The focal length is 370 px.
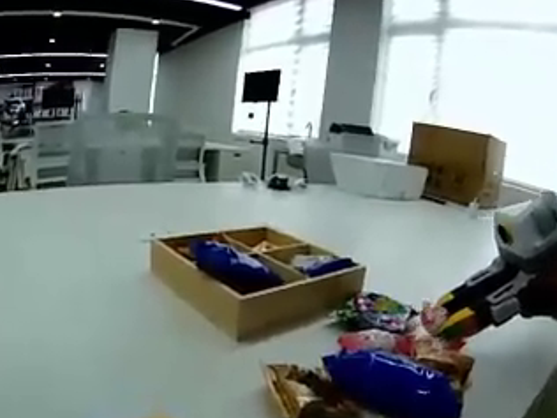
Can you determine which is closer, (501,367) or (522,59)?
(501,367)

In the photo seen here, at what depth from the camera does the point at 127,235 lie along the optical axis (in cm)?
61.8

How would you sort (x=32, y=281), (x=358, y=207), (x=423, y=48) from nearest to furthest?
1. (x=32, y=281)
2. (x=358, y=207)
3. (x=423, y=48)

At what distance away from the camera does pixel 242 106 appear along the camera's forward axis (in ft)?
15.157

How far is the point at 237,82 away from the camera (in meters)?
4.707

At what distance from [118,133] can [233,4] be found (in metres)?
3.617

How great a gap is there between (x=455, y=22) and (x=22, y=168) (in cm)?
372.6

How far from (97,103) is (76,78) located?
2.763 feet

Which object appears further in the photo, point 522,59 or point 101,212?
point 522,59

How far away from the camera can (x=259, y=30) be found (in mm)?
4386

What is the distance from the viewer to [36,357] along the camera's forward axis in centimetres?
25.5

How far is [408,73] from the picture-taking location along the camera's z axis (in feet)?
9.187

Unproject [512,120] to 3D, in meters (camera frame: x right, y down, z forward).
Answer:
(1.588, -0.655, 2.124)

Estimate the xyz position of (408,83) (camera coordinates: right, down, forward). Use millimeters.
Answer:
(1059, -1055, 2809)

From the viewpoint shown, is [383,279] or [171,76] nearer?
[383,279]

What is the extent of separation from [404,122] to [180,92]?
429.3cm

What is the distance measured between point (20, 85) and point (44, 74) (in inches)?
19.06

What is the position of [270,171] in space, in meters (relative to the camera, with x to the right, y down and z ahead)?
(-0.085, -0.407, 4.044)

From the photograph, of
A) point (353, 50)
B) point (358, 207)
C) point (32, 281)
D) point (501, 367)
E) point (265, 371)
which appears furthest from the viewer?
point (353, 50)

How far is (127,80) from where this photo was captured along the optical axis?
16.868ft

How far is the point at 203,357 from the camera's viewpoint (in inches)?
11.99

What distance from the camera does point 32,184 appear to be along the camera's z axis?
248.1 centimetres

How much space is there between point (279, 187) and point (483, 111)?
188.3cm
